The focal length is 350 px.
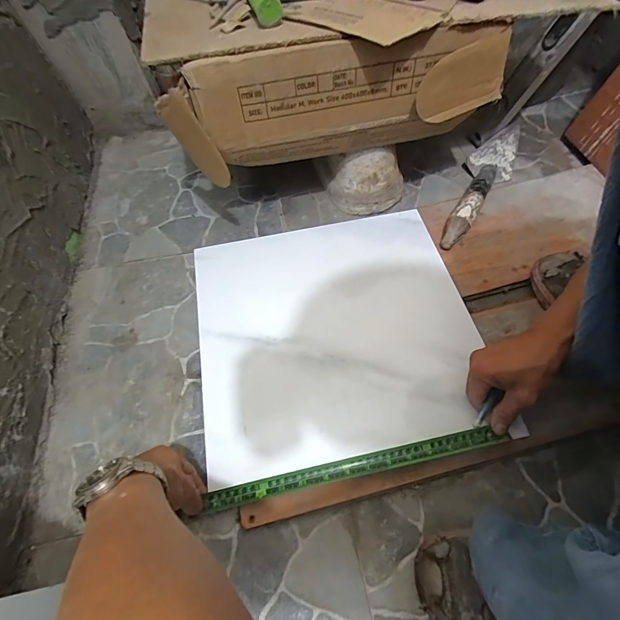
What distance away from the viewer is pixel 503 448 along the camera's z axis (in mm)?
441

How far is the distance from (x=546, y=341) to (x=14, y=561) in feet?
2.144

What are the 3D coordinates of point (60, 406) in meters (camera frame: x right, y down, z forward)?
(-0.350, 0.135, 0.496)

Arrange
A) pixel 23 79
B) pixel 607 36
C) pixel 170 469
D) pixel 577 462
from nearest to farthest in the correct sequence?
pixel 170 469 → pixel 577 462 → pixel 23 79 → pixel 607 36

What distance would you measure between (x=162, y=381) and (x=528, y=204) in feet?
2.279

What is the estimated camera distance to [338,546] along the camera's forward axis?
0.415 m

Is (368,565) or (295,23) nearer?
(368,565)

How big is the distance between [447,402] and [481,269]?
0.244 meters

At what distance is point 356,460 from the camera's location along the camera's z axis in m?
0.430

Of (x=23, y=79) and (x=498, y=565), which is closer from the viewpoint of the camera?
(x=498, y=565)

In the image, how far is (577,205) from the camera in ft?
2.064

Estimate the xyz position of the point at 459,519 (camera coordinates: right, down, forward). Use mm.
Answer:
(178, 249, 420)

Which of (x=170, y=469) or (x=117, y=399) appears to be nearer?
(x=170, y=469)

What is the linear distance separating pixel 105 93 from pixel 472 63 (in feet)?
2.262

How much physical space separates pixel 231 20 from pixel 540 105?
0.697m

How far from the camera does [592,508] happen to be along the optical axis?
1.385ft

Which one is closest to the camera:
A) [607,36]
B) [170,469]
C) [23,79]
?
[170,469]

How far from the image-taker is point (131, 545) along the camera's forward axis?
174 millimetres

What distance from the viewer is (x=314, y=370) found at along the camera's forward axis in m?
0.495

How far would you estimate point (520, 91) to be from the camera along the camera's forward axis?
0.636m

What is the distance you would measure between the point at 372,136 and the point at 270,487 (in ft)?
1.701

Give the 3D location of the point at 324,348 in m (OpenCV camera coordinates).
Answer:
(0.021, 0.056, 0.512)

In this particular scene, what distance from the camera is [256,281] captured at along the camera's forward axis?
574 mm
